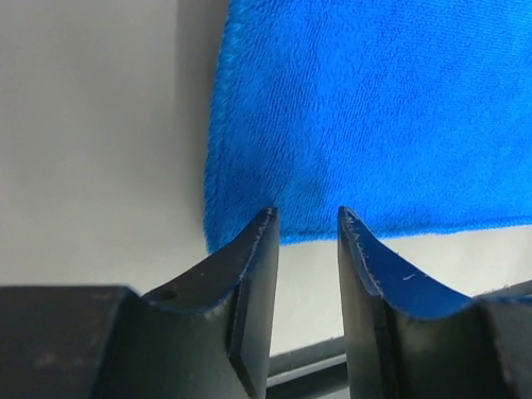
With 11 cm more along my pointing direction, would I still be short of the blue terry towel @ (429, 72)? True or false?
false
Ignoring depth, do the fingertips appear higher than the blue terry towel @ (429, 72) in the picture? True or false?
false
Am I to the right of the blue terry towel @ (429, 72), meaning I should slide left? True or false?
false
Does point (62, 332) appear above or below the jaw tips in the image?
below
